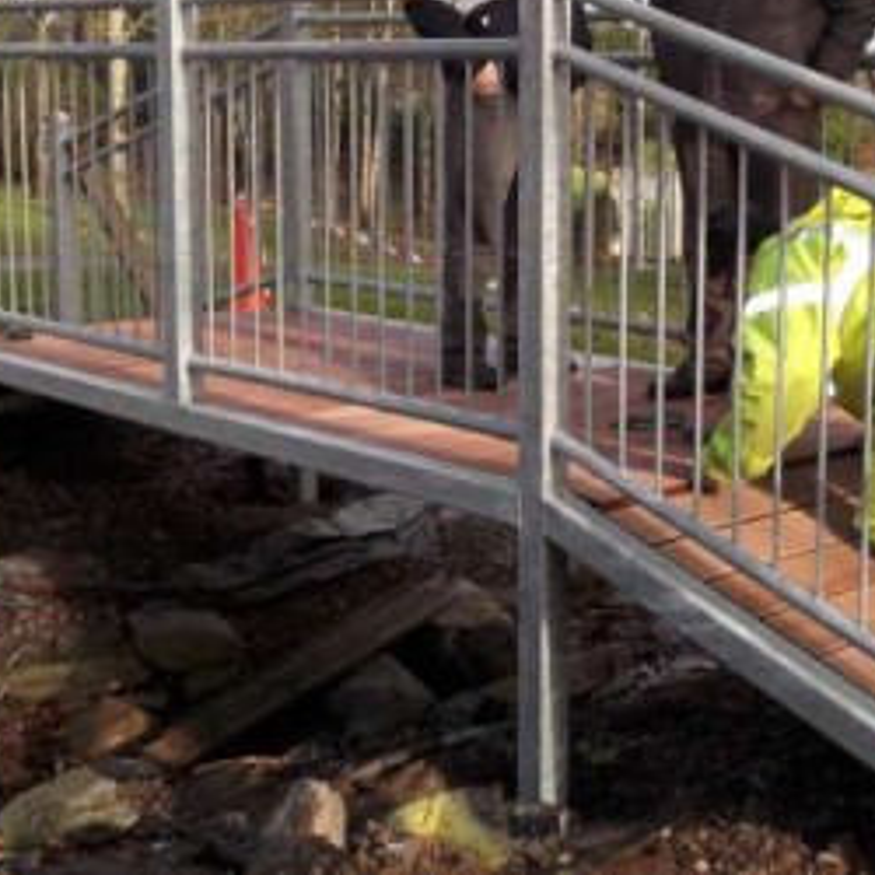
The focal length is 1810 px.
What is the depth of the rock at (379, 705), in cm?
555.1
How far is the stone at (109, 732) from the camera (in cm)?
579.7
